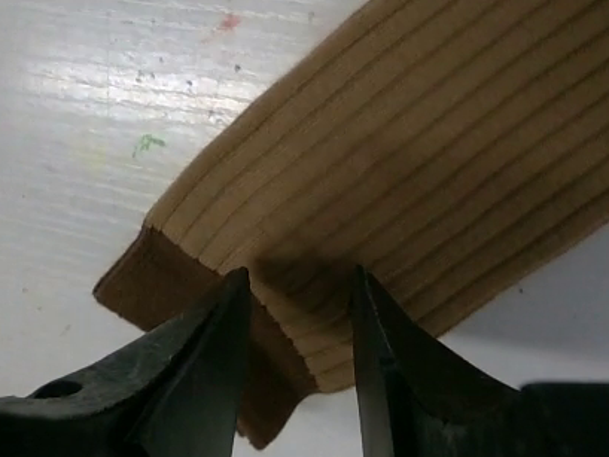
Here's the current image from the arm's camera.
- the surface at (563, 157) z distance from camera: 12.9 centimeters
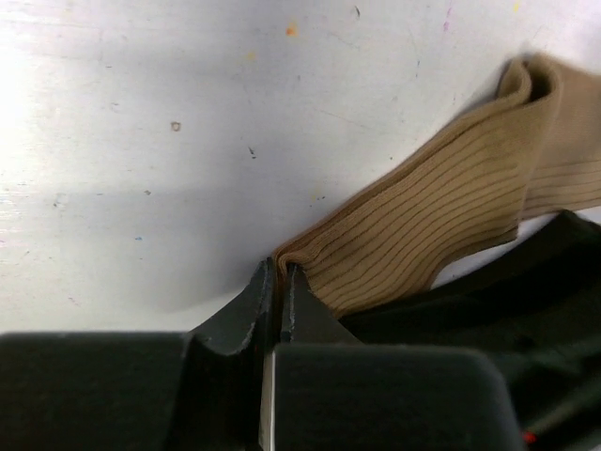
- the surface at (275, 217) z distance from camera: 14.0 centimeters
